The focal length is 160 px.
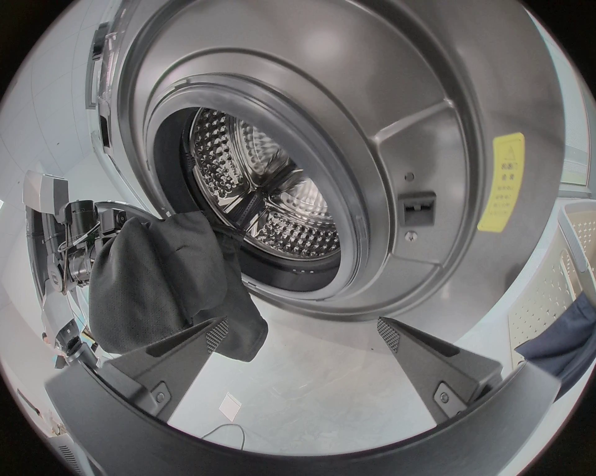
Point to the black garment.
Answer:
[161, 279]

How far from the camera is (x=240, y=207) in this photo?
45.4 cm

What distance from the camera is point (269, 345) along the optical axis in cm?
51.9

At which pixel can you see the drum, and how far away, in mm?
(267, 199), 542 mm

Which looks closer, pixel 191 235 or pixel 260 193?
pixel 191 235

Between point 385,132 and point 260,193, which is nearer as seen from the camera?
point 385,132

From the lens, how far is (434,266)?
97mm

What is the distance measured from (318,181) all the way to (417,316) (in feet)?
0.614

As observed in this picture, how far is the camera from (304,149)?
0.272 feet

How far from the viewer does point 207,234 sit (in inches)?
6.54

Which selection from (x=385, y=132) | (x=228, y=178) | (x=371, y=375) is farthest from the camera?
(x=228, y=178)

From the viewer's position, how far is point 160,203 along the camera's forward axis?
0.855 ft

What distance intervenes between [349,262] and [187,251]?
0.534 ft

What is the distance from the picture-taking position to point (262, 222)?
19.69 inches

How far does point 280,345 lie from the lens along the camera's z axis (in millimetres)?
505

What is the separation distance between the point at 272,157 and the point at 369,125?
0.408 meters

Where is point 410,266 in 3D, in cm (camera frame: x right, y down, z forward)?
(8.9, 2.3, 11.1)

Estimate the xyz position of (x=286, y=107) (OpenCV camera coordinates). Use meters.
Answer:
(-0.006, -0.068, 0.070)

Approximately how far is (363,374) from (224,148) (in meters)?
0.760
